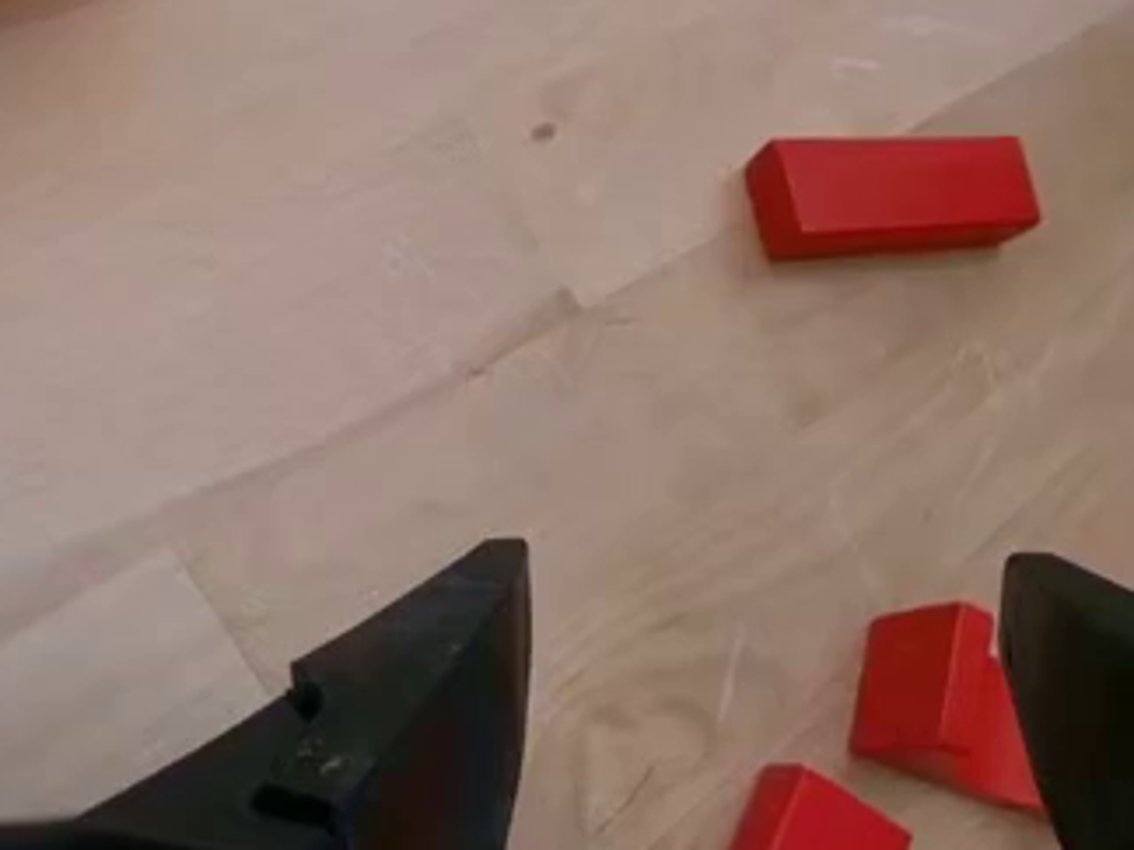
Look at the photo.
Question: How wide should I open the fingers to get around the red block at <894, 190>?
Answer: 2.8 cm.

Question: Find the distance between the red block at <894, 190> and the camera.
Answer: 26.8 cm.

